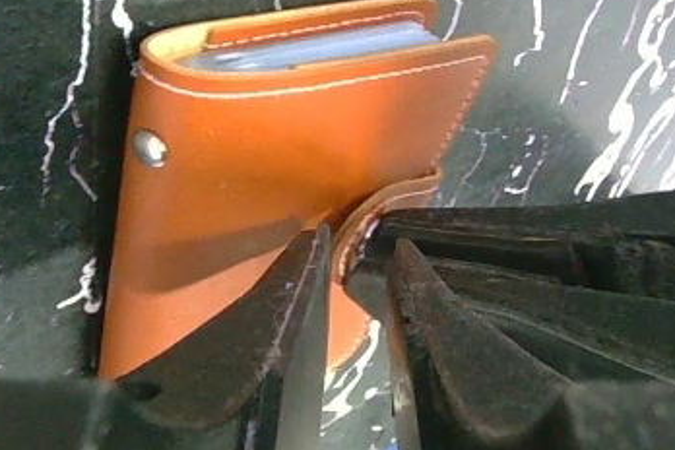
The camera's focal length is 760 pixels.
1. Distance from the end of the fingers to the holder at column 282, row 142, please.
28 millimeters
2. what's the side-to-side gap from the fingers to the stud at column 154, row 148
32 millimeters left
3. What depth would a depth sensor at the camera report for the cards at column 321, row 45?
140 millimeters
